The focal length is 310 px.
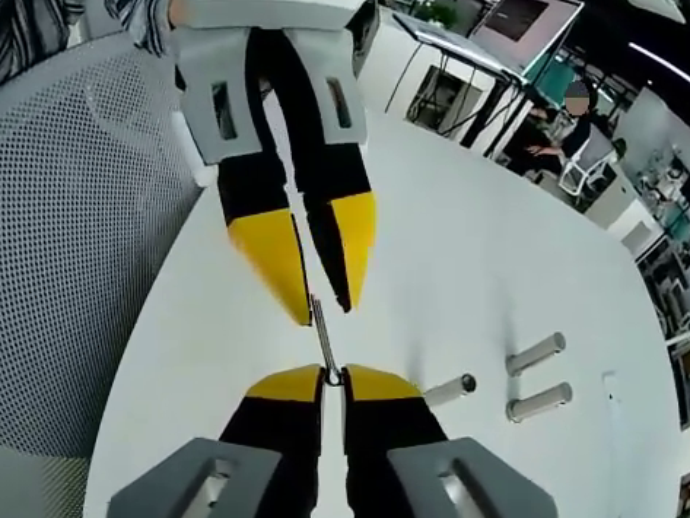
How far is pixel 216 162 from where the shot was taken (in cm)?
9.6

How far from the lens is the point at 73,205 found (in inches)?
5.72

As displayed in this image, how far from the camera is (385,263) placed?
11.58 inches

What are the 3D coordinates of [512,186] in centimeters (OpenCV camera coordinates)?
(33.4, -13.4, 53.2)

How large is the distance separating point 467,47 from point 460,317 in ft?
1.715

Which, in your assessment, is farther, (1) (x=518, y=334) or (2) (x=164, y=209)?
(1) (x=518, y=334)

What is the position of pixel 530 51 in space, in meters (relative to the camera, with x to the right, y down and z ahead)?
(0.393, -0.402, 0.435)

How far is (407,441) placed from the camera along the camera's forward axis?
0.066 m

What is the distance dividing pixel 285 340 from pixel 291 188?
0.528ft

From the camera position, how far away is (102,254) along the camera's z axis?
17.6 cm

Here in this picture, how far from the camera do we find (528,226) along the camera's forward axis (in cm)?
45.7

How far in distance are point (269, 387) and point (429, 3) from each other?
13.454ft

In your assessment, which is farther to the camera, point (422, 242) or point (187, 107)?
point (422, 242)

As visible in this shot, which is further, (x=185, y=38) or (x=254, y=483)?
(x=185, y=38)

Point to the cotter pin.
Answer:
(324, 340)

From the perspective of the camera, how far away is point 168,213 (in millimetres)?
247

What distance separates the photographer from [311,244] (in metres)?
0.275

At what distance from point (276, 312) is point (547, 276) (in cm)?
39.6
